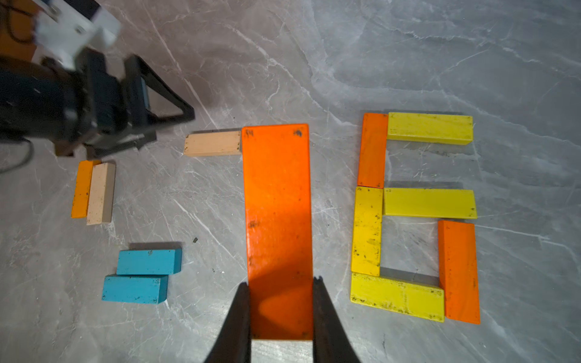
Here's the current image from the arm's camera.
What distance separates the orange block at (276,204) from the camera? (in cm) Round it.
~9 centimetres
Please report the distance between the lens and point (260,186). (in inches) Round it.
~3 inches
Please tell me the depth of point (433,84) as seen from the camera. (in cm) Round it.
~27 centimetres
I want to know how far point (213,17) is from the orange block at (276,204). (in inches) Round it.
~16 inches
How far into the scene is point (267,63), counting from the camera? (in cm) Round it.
~32 centimetres
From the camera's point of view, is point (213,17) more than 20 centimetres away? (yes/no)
yes
